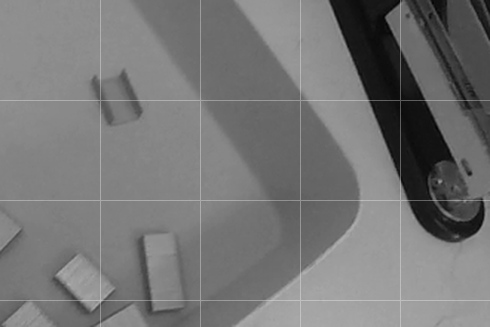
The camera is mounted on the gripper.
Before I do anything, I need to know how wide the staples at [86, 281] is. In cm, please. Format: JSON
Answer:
{"answer_cm": 1.7}
